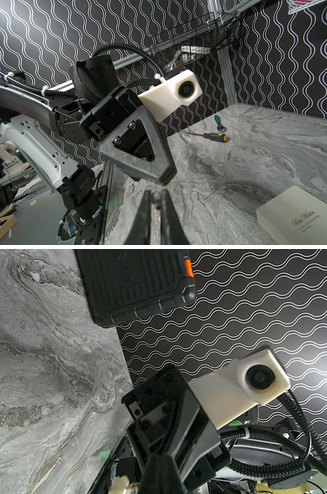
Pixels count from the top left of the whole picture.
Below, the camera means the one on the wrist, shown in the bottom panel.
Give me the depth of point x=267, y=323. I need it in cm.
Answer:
61.8 cm
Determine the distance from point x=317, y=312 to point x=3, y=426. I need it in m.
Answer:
0.770 m
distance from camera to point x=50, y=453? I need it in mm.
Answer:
334 mm
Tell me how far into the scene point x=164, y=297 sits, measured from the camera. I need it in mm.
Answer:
473 mm
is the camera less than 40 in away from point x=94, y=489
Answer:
yes
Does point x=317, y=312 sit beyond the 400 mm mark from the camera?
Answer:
yes
